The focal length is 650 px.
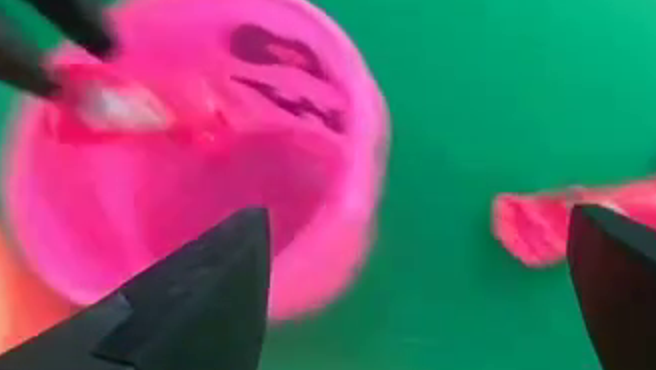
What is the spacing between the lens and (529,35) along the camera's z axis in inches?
14.43

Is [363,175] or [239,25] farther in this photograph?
[239,25]

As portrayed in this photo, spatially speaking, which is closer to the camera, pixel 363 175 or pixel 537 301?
pixel 363 175

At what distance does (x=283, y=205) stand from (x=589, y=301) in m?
0.27

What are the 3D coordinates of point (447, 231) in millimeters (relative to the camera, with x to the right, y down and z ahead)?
(63, 23, 338)

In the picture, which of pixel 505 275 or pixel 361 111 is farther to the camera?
pixel 505 275

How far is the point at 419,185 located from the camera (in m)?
0.35

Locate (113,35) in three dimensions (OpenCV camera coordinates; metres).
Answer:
(-0.078, -0.055, 0.237)

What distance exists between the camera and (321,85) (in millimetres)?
312

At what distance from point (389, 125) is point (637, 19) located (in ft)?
0.51

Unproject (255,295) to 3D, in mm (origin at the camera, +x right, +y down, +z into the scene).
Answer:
(-10, 16, 96)

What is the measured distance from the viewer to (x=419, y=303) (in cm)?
32.8

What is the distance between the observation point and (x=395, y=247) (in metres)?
0.34

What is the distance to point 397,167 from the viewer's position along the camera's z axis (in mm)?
357

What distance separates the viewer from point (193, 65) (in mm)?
322

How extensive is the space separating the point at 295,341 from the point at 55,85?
17.8 centimetres

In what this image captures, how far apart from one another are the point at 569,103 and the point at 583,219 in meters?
0.27

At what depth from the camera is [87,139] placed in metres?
0.30

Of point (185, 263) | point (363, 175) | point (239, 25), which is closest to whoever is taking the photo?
point (185, 263)

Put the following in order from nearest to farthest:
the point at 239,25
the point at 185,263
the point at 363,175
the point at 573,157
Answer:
1. the point at 185,263
2. the point at 363,175
3. the point at 239,25
4. the point at 573,157

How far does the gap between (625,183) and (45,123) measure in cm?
27.7

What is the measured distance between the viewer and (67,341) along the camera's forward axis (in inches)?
2.59
